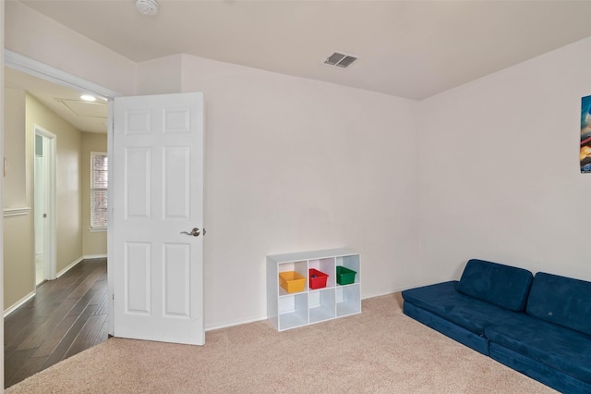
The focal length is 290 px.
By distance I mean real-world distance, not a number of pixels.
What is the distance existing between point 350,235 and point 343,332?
1.16 m

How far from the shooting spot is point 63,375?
2.06 m

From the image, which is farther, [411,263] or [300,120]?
[411,263]

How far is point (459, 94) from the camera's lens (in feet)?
11.3

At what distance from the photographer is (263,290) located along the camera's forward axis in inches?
119

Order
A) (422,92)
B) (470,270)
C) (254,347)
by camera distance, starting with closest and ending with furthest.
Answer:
(254,347) → (470,270) → (422,92)

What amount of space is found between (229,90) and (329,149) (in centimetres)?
126

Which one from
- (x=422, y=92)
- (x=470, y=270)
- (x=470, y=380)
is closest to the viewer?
(x=470, y=380)

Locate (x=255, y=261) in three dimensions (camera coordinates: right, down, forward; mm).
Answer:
(-413, 660, 3000)

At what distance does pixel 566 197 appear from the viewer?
2.57m

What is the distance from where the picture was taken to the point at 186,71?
269 centimetres

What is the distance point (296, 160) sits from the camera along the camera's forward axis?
321 cm

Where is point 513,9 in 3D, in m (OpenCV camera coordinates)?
(1.53, -1.31, 2.04)

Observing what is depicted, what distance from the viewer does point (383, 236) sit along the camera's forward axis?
148 inches

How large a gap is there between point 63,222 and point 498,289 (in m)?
6.16

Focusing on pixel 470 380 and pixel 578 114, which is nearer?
pixel 470 380

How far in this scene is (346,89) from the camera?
3.48 meters

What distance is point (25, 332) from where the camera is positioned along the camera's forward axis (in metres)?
2.70

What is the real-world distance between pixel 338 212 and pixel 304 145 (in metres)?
0.88

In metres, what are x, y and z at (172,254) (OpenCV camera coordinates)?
(-1.07, 0.50, 2.53)

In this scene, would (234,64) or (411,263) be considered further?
(411,263)

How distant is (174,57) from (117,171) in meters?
1.16

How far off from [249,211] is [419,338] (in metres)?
1.97
